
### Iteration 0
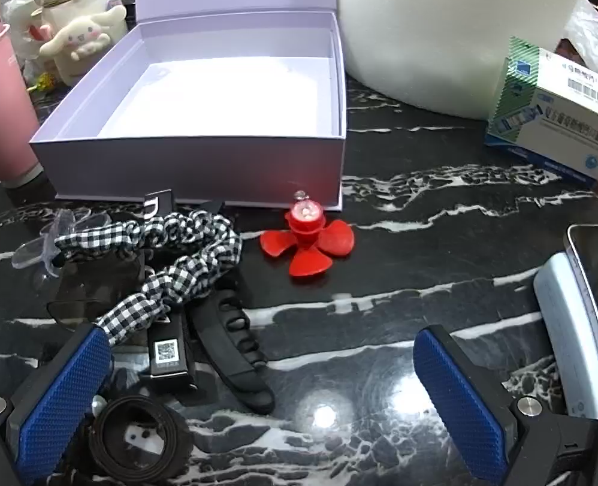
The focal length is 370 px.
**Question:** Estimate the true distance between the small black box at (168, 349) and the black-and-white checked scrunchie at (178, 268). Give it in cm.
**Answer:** About 3.8 cm.


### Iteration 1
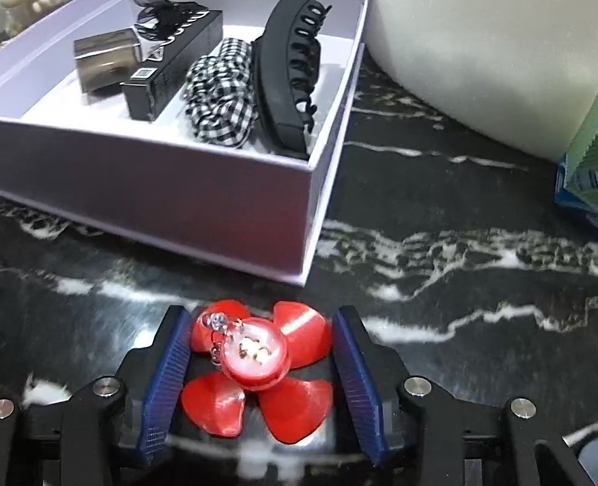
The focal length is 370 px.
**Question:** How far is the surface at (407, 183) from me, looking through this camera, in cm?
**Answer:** About 17.6 cm.

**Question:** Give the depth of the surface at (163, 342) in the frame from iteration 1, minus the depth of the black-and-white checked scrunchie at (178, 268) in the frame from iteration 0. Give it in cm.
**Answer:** -7.1 cm.

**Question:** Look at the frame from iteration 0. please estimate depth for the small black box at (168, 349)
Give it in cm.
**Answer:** About 15.8 cm.

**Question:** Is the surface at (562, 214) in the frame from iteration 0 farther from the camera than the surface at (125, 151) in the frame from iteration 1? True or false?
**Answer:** True.

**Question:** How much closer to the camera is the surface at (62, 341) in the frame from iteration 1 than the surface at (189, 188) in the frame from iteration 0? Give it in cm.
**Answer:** 11.6 cm.

